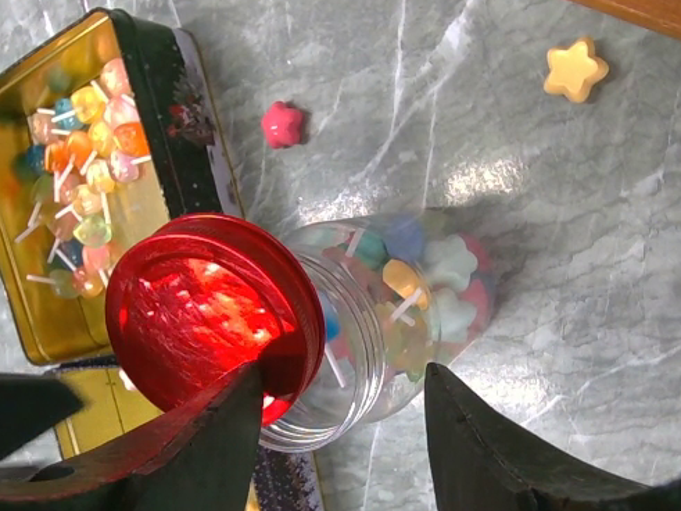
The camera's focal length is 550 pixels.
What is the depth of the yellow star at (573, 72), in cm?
21.4
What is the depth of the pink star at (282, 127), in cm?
27.5
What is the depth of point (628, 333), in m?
0.23
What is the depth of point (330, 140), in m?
0.28
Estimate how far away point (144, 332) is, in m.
0.16
